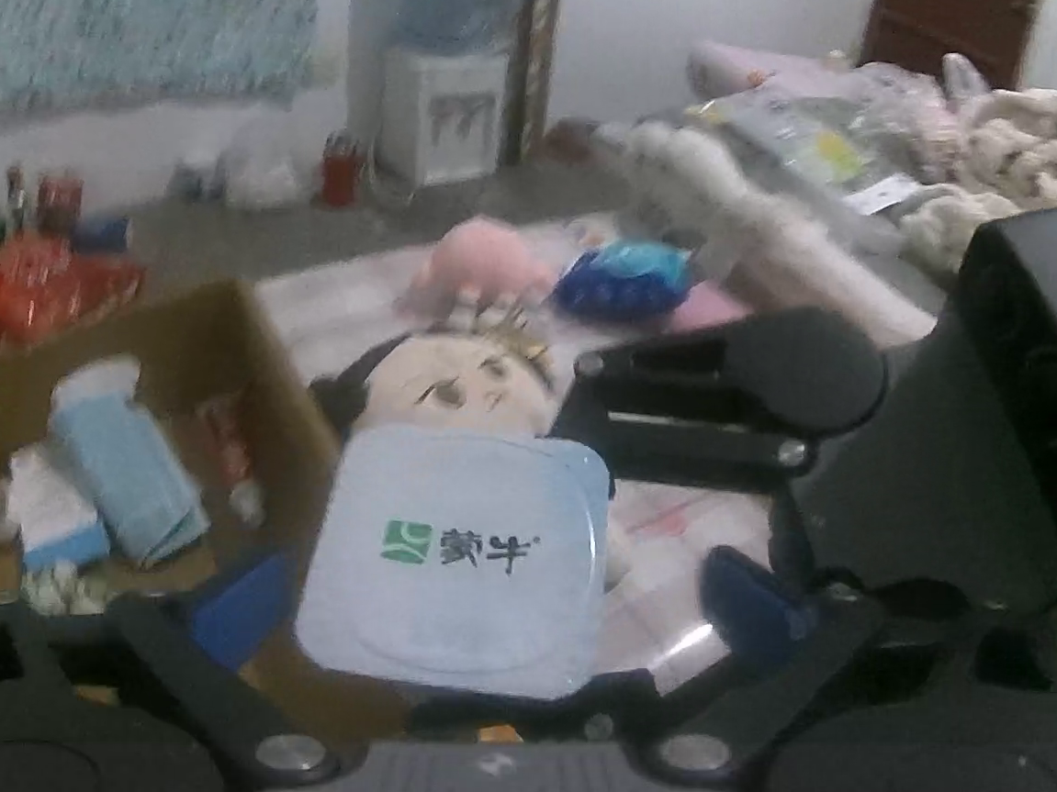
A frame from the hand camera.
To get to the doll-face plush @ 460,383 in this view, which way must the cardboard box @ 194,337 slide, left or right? right
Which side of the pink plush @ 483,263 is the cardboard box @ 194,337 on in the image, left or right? left
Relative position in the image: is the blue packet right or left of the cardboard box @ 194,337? right
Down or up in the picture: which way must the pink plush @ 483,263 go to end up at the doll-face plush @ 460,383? down
